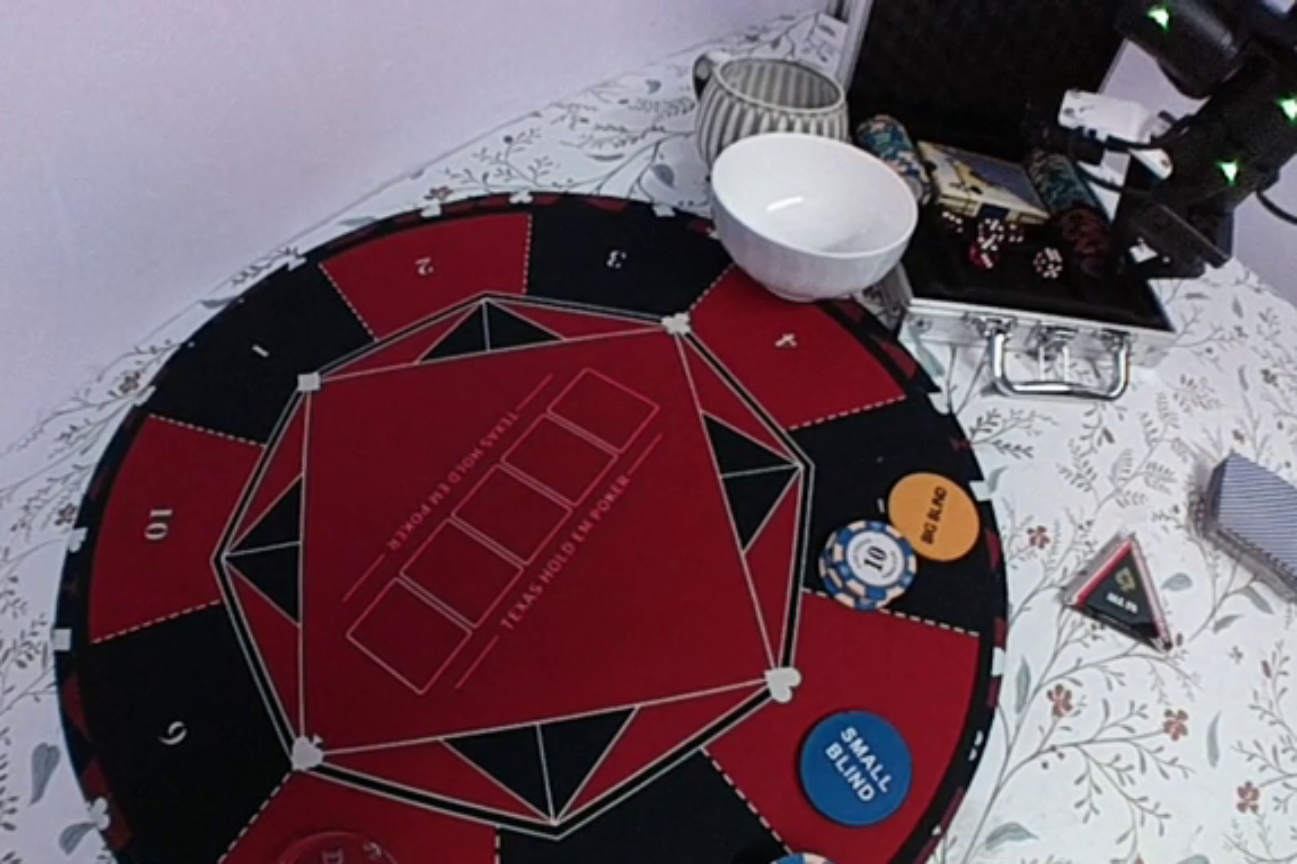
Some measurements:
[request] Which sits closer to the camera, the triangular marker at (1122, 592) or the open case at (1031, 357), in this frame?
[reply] the triangular marker
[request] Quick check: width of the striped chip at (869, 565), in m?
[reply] 0.041 metres
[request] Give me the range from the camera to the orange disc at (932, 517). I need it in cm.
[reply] 35.7 centimetres
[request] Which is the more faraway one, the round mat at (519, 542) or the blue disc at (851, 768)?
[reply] the round mat
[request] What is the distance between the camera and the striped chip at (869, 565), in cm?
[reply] 33.6 centimetres
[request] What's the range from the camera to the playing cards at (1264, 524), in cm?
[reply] 34.1 centimetres
